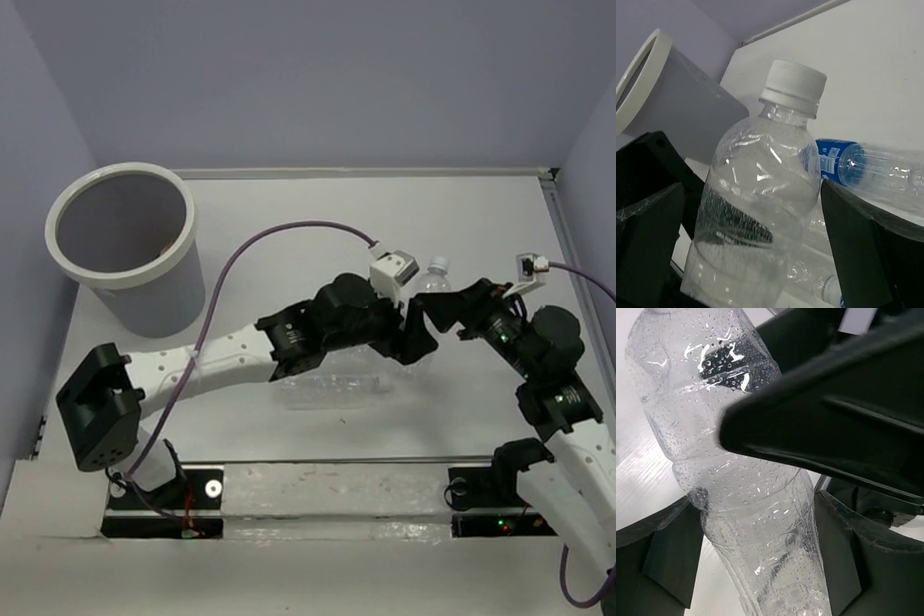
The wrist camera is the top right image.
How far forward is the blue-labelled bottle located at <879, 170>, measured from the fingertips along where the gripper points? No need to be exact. approx. 0.13 meters
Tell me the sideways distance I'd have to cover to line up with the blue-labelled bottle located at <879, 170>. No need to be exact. 0.17 meters to the right
